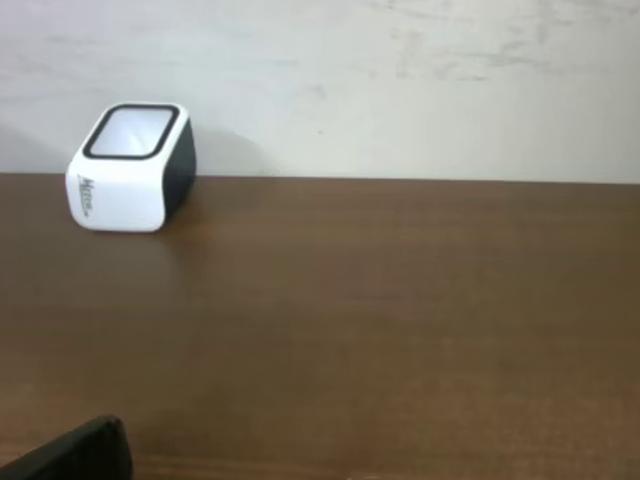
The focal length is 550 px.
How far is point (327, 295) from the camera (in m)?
0.428
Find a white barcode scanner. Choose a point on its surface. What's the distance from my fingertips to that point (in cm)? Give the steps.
Where the fingertips would meet: at (389, 448), depth ~ 9.5 cm
White barcode scanner: at (132, 170), depth ~ 48.6 cm
Forward = object depth - fingertip depth = 48.6 - 9.5 = 39.1 cm
Right of the fingertips ~ -23.1 cm
Down from the fingertips ~ -10.3 cm
Total distance = sqrt(forward**2 + right**2 + down**2) = sqrt(39.1**2 + (-23.1)**2 + (-10.3)**2) = 46.6 cm
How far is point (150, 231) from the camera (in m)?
0.509
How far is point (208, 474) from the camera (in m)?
0.285
